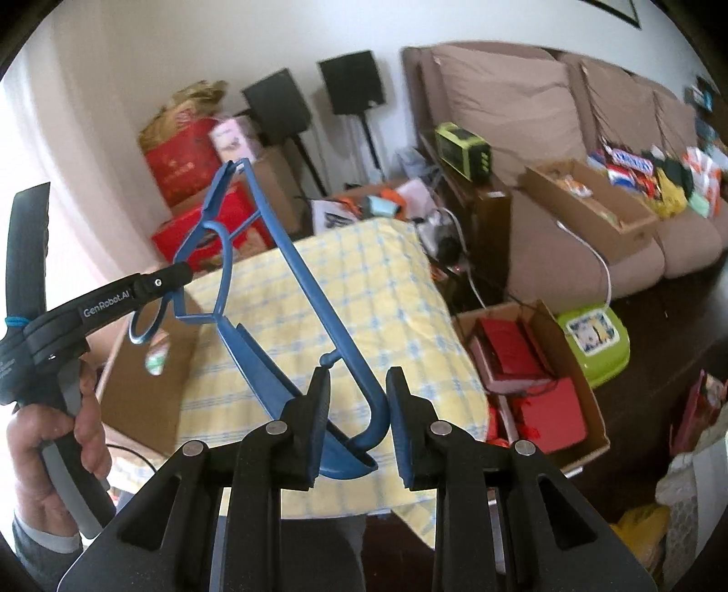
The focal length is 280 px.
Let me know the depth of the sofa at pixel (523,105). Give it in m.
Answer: The depth is 0.613 m.
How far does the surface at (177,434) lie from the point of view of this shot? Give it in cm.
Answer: It's about 25.9 cm away.
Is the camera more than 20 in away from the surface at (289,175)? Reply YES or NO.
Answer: YES
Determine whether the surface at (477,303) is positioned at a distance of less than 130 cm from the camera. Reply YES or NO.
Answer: YES
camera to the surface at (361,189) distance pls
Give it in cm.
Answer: 82.5 cm from the camera.
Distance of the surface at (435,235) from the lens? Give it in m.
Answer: It's 0.637 m away.
